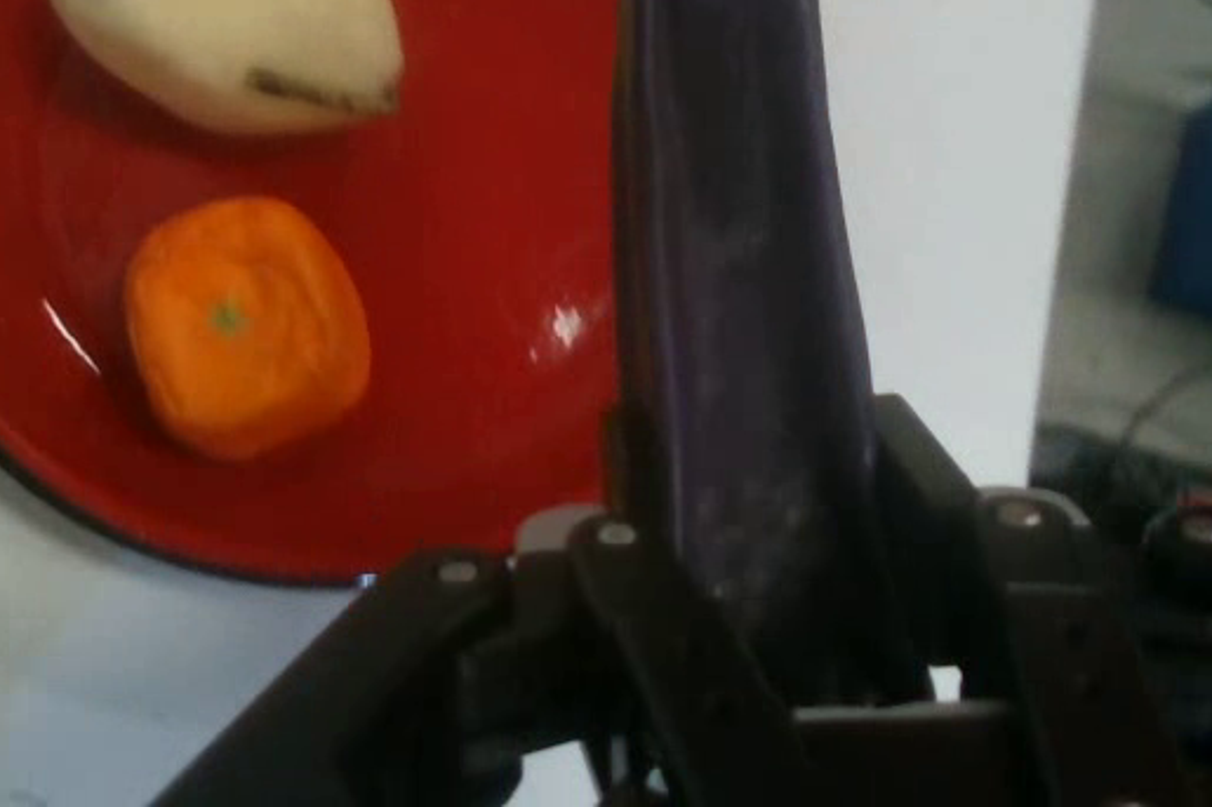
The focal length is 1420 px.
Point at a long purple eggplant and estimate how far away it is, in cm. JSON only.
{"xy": [742, 330], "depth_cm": 17.6}
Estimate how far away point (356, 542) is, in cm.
35.1
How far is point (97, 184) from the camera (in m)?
0.39
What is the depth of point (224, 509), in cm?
35.3
